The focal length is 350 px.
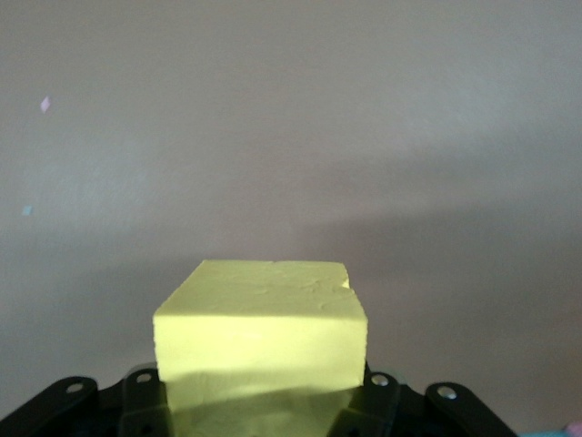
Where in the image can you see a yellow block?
[262,339]

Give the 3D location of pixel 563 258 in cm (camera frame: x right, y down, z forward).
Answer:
(25.7, 3.4, 33.3)

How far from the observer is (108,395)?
110 mm

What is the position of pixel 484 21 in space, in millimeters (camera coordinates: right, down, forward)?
(164, -173, 300)

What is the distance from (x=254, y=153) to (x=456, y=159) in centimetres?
18.1

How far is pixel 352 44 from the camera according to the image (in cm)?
29.7

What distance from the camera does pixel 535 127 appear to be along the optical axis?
31.5 centimetres

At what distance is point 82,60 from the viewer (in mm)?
288

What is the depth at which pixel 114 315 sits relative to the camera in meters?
0.319

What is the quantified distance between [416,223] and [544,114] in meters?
0.150

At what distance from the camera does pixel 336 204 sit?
0.315 m

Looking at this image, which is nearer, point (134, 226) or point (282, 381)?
point (282, 381)

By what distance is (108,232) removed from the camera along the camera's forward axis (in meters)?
0.309

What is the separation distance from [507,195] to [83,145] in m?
0.379

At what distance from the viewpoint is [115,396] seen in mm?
108

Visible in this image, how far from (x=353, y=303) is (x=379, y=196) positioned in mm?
217

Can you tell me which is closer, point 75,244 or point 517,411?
point 75,244

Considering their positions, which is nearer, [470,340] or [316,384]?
[316,384]
